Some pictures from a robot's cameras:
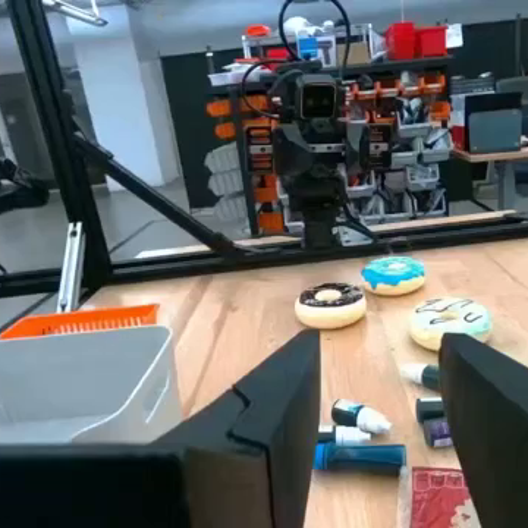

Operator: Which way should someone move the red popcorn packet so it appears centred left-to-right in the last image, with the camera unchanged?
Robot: left
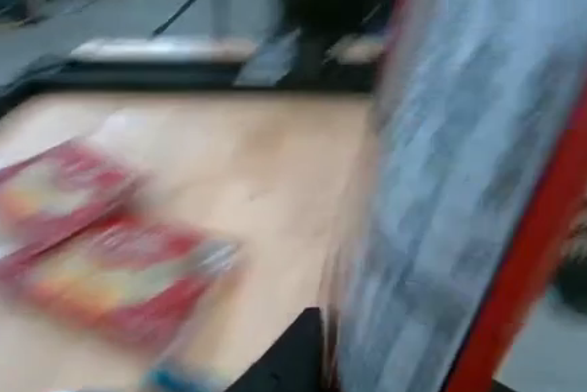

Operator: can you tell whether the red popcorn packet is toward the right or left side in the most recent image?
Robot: left
